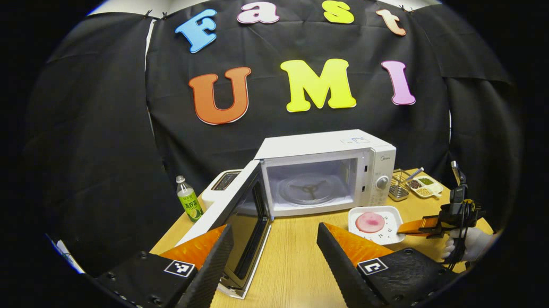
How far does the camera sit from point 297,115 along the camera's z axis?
737 millimetres

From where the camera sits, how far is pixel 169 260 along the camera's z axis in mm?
65

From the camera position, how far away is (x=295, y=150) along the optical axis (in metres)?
0.455

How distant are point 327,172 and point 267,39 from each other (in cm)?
73.7

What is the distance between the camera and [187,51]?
2.046ft

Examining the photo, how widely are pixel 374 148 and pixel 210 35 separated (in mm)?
912

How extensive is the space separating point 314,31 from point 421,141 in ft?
2.956

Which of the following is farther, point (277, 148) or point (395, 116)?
point (395, 116)

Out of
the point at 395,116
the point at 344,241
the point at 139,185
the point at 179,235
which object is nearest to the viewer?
the point at 344,241

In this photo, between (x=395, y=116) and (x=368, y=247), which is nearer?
(x=368, y=247)

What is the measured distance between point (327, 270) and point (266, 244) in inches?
7.23

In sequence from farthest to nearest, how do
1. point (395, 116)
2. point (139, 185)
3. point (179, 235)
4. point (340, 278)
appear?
point (395, 116), point (139, 185), point (179, 235), point (340, 278)

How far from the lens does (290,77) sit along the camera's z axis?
2.258 ft

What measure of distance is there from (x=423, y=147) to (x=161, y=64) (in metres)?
1.548

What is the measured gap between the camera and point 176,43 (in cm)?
59.5

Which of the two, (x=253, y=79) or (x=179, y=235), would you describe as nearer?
(x=179, y=235)

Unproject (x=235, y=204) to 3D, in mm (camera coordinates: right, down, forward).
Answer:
(-67, 98, 274)

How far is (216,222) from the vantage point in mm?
197

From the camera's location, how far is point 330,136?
1.862 feet

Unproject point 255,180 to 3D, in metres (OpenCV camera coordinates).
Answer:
(-0.045, 0.069, 0.384)

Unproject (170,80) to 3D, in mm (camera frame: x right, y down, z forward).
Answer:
(-515, -409, 650)

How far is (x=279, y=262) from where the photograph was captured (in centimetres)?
33.0

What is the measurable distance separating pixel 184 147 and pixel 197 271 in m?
0.788
